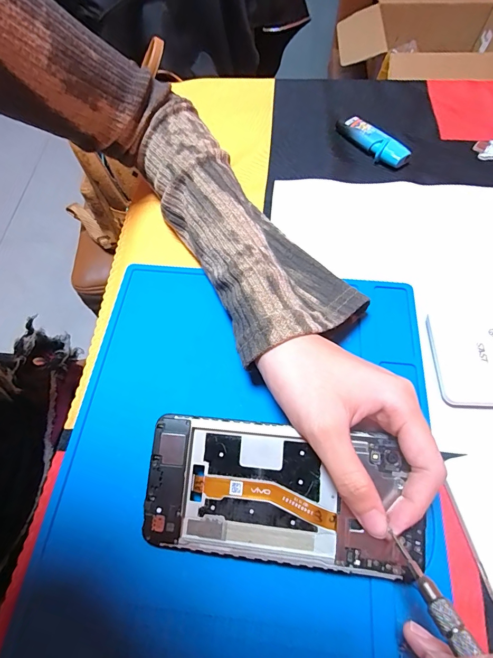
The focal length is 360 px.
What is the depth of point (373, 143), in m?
0.354
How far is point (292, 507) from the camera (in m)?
0.196
